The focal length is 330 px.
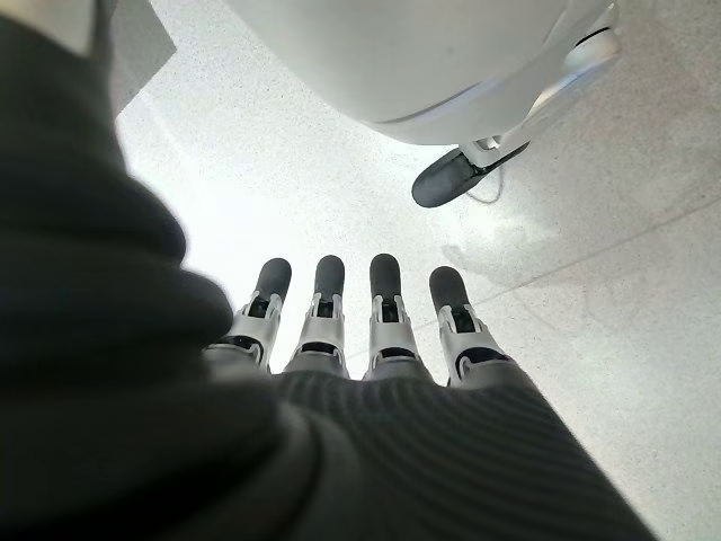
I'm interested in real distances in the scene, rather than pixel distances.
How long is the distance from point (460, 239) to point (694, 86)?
0.40 meters

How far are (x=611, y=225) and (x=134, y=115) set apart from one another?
0.94m

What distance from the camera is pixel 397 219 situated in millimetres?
617

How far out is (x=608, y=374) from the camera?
55.7 cm

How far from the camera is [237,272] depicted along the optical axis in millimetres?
761

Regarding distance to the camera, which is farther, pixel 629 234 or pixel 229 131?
pixel 229 131

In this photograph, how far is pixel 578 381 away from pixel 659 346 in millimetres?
131

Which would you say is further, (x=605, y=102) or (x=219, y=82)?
(x=219, y=82)

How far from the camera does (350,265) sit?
662 millimetres

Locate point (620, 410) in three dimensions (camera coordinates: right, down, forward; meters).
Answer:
(0.483, 0.229, 0.557)

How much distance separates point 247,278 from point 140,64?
19.61 inches

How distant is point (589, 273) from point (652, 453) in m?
0.32

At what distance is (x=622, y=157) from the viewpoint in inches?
20.35

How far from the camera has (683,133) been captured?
1.613 feet

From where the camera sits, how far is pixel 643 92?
19.68 inches

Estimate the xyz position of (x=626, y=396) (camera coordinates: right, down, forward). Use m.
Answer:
(0.490, 0.203, 0.553)

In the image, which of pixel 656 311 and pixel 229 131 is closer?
pixel 656 311

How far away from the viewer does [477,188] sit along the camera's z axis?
0.58 m

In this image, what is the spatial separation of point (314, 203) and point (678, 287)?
61.2 cm

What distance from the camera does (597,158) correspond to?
0.53 meters

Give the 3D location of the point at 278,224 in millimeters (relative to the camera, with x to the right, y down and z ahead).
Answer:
(-108, -101, 699)
